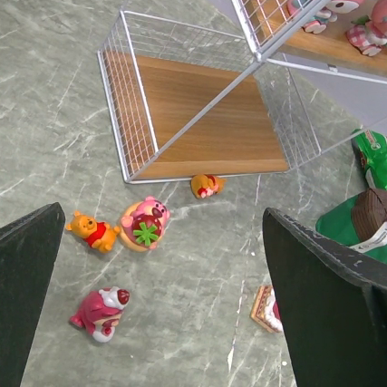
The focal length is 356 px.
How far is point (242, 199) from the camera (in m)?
0.529
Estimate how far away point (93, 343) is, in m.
0.347
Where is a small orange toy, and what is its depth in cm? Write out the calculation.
Position in the image: (205, 186)
Edges: (190, 186), (223, 186)
Span in pixels = 223 − 190 = 33 px
Real span ≈ 4.6 cm
Distance from the camera = focal length × real span ÷ span in pixels = 356 × 4.6 ÷ 33 = 49.6 cm
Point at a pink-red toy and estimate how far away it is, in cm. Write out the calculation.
Position in the image: (99, 312)
Edges: (85, 297), (119, 320)
Span in pixels = √((119 − 85)² + (320 − 297)²) = 41 px
Real span ≈ 3.8 cm
Distance from the camera = focal length × real span ÷ span in pixels = 356 × 3.8 ÷ 41 = 33.0 cm
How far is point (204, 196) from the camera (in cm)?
46.5
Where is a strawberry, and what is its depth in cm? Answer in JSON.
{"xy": [145, 222], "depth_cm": 37.3}
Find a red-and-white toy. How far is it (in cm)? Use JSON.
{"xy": [266, 307], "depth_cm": 44.1}
